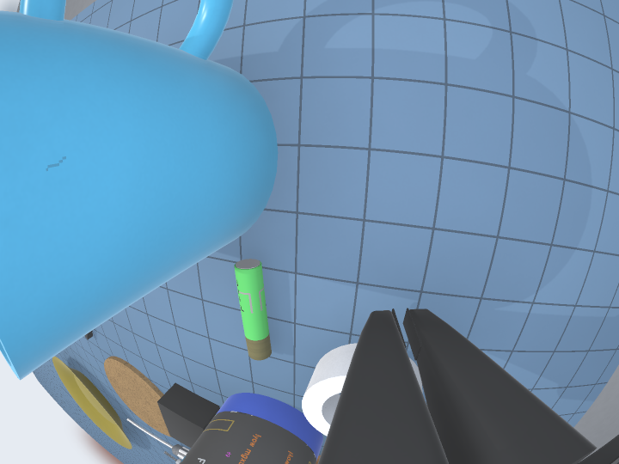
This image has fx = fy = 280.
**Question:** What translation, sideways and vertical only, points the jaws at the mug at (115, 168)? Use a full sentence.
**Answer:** Pointing the fingers straight at the mug at (115, 168) calls for a shift of 0.06 m to the left and 0.06 m up.

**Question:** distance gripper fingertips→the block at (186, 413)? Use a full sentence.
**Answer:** The straight-line distance between the gripper tips and the block at (186, 413) is 0.14 m.

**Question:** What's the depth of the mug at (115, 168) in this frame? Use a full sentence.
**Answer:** The mug at (115, 168) is at a depth of 0.04 m.

